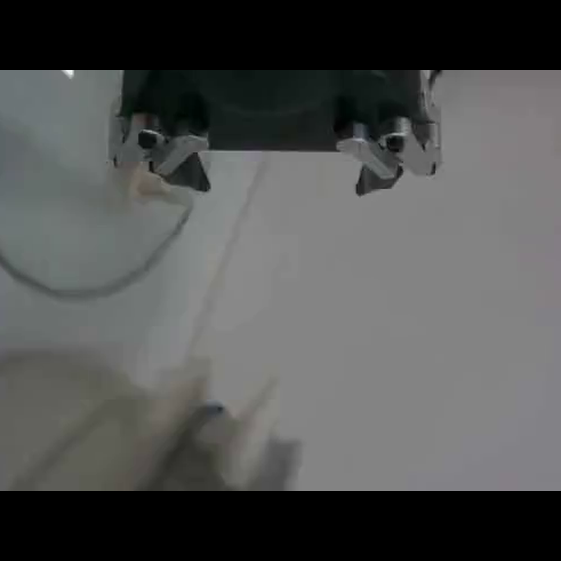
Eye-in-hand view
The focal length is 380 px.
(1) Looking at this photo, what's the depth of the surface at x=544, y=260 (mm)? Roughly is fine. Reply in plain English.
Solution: Somewhere near 589 mm.
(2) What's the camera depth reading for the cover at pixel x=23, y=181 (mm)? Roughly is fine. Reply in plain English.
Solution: It's about 251 mm away.
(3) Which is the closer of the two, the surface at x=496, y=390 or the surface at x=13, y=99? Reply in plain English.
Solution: Closer: the surface at x=13, y=99
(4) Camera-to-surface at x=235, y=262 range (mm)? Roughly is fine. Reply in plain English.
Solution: Around 644 mm.
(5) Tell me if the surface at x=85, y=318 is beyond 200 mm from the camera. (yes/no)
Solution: Yes
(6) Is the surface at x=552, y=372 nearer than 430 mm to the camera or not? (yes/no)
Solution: No
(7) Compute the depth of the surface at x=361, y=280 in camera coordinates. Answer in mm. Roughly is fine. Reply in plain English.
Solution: It's about 617 mm away.
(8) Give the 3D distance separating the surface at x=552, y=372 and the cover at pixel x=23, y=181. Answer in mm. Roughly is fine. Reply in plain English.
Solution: Somewhere around 701 mm.
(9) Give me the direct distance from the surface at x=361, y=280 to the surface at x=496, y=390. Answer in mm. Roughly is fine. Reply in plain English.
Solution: My estimate is 271 mm.
